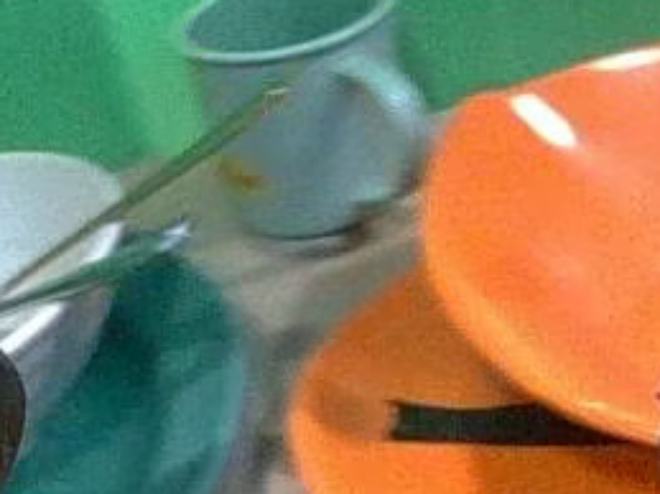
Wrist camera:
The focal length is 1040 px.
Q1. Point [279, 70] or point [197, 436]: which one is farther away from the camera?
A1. point [279, 70]

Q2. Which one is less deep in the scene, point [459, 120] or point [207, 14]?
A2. Closer: point [459, 120]

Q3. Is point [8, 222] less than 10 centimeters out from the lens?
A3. Nope

